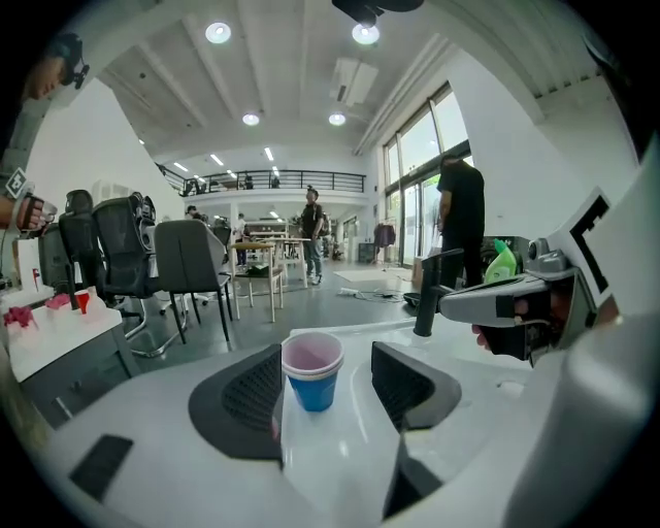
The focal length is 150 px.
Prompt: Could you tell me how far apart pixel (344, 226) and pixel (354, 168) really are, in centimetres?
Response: 247.5 cm

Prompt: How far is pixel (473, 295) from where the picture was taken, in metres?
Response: 0.107 m

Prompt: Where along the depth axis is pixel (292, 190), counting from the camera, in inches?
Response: 204.8 in

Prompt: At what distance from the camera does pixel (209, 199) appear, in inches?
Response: 187.8 in

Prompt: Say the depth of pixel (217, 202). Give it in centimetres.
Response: 483.5 cm

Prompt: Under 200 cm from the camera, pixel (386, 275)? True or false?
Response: false

